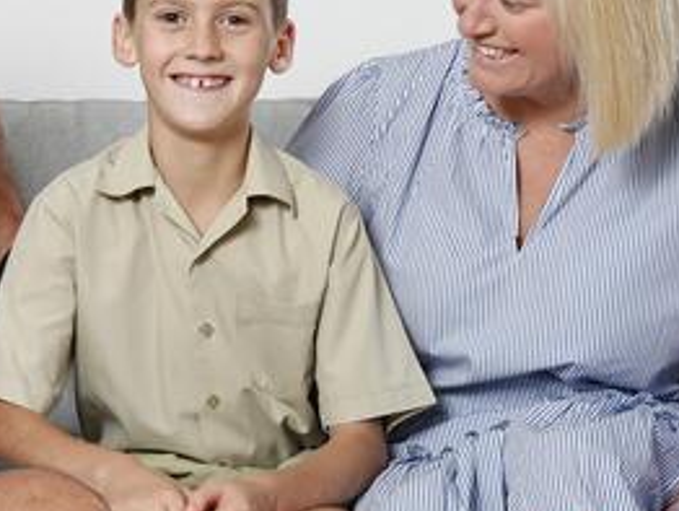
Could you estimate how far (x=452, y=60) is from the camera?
6.94 feet

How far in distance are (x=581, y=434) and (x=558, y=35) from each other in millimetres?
397

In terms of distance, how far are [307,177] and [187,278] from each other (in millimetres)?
169

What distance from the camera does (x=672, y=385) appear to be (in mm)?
2073

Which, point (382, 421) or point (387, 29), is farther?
point (387, 29)

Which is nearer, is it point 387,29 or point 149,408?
point 149,408

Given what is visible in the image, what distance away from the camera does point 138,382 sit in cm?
190

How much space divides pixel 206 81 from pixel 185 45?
42 mm

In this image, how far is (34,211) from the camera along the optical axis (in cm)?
192

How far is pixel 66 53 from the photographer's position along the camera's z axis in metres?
2.82

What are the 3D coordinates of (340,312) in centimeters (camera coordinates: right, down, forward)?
(0, 6, 193)

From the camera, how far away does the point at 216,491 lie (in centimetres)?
172

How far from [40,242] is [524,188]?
0.51m

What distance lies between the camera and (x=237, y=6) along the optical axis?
1.87 metres

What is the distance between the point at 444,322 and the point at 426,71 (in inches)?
11.6

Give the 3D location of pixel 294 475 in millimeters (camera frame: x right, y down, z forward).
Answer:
(-43, 206, 1806)

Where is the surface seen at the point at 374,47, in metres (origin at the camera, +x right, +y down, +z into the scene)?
(0.05, -0.31, 2.88)

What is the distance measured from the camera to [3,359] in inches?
73.5

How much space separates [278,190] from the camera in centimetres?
193

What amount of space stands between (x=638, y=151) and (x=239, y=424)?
1.66ft
